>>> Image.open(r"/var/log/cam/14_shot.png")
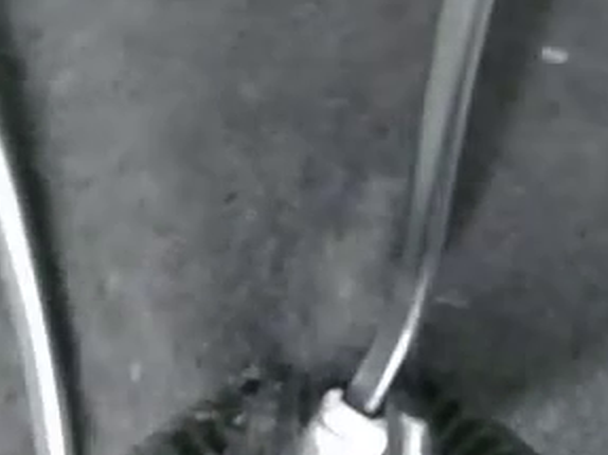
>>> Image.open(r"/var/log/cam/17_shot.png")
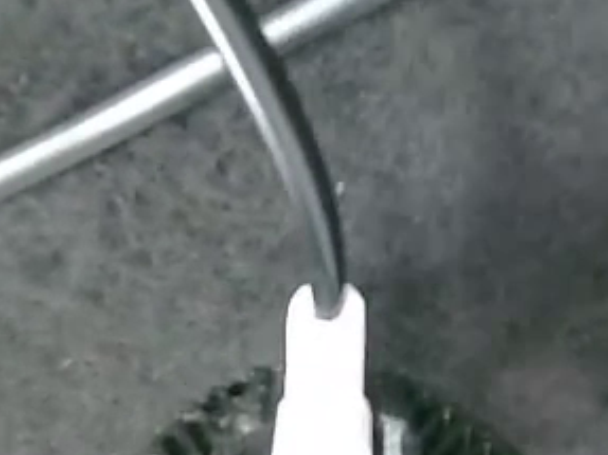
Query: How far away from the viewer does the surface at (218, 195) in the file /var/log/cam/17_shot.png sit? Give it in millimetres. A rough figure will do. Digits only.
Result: 120
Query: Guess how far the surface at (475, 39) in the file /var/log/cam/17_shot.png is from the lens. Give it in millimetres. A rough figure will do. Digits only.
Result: 103
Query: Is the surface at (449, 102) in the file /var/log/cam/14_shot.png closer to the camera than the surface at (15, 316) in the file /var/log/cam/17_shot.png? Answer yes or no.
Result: Yes
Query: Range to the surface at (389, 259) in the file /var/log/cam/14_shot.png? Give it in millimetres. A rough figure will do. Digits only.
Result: 108
